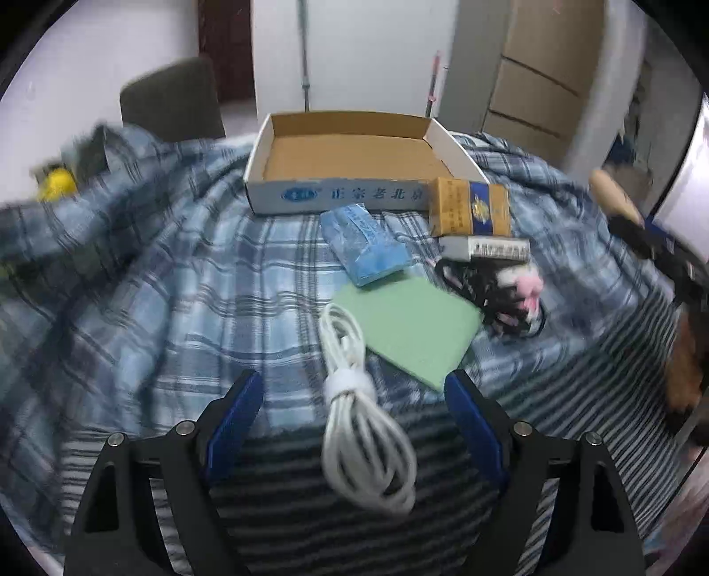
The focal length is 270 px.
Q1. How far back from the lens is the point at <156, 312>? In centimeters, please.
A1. 15.3 centimeters

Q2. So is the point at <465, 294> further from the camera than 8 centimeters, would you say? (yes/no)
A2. yes

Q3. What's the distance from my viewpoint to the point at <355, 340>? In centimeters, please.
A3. 16.3 centimeters

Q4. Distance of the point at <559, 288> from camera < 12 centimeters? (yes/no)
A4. no

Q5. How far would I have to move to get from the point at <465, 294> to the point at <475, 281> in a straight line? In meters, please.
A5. 0.012 meters

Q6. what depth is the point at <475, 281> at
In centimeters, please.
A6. 18.5 centimeters

